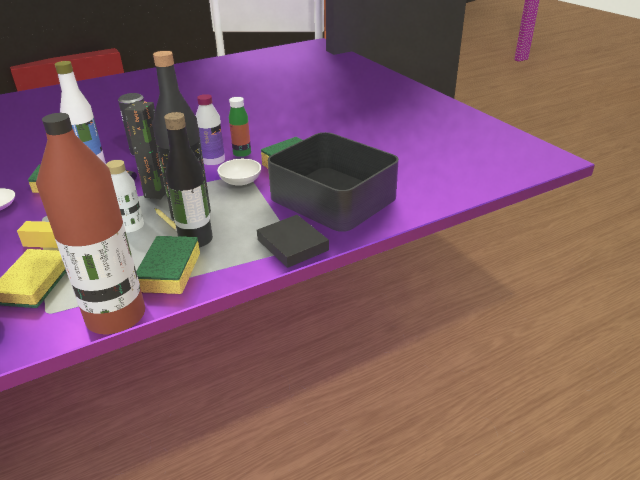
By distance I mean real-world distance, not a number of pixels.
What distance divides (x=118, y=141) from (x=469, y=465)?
113.3 centimetres

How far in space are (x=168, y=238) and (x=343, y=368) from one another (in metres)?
0.790

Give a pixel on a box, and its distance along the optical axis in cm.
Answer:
[292, 240], 94.9 cm

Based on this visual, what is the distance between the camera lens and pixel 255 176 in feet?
3.735

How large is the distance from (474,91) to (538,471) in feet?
8.203

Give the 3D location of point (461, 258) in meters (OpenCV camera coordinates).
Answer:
(0.499, 0.065, 1.976)

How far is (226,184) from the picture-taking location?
116.1 centimetres

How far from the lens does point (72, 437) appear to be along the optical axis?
1.398 metres

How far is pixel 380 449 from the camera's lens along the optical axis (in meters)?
1.354

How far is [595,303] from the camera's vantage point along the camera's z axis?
1769mm

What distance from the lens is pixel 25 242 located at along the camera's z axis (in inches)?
38.75

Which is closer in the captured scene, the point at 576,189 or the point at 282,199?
the point at 282,199

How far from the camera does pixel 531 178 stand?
1.159 meters

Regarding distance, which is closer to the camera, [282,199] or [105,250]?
[105,250]

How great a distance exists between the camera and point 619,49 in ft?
12.928

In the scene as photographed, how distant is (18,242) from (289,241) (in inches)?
19.31

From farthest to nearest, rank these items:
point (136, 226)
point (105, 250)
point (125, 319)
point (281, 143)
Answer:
1. point (281, 143)
2. point (136, 226)
3. point (125, 319)
4. point (105, 250)

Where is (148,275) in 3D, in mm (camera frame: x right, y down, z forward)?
(-263, 54, 860)
